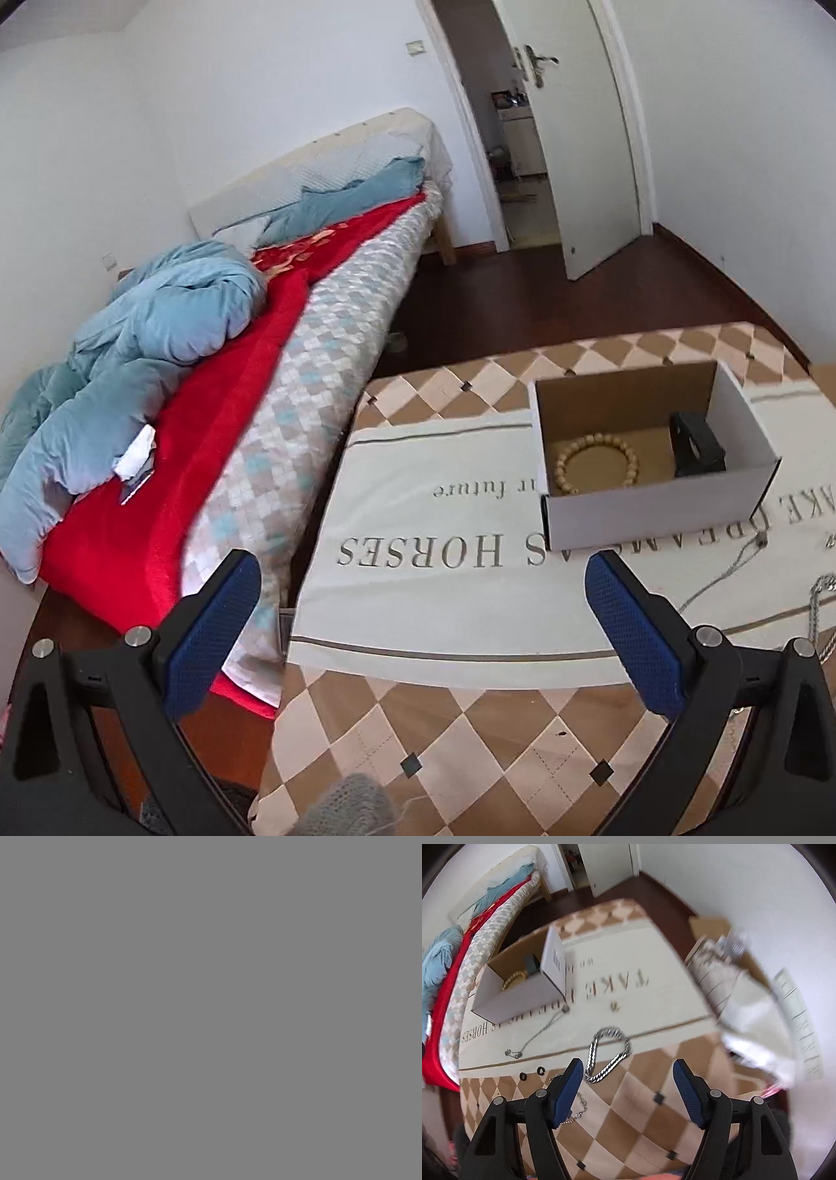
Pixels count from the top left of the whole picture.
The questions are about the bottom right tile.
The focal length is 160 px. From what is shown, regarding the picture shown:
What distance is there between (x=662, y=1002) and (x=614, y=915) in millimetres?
252

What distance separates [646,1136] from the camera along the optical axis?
0.15m

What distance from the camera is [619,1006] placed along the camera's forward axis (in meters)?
0.22

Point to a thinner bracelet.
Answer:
(579, 1105)

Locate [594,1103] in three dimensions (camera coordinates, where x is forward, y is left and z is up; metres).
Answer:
(0.177, 0.042, -0.105)

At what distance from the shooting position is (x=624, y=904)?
0.34 metres

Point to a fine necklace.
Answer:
(538, 1032)

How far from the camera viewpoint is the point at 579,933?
1.000 ft

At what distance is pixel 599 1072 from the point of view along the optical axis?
191mm

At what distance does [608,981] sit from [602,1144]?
23.5cm

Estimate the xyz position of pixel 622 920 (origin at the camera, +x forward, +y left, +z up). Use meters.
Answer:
(0.304, 0.011, 0.219)

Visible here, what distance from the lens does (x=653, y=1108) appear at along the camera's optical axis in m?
0.17

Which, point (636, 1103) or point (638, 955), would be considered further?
point (638, 955)

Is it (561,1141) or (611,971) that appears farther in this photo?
(611,971)

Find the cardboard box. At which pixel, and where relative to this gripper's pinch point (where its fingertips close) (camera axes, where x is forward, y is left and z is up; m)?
[512,999], offset (0.070, 0.179, 0.068)

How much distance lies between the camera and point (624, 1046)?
0.659 ft

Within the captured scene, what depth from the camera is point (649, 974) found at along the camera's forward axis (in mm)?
239

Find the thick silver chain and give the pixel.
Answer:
(609, 1052)

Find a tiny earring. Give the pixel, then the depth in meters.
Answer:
(614, 1006), 0.224 meters

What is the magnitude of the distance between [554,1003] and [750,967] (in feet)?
2.50

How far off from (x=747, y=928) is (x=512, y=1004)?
86.9cm

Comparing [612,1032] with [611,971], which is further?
[611,971]

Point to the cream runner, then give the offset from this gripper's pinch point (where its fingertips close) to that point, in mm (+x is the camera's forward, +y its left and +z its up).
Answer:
(655,999), offset (92, -37, 65)
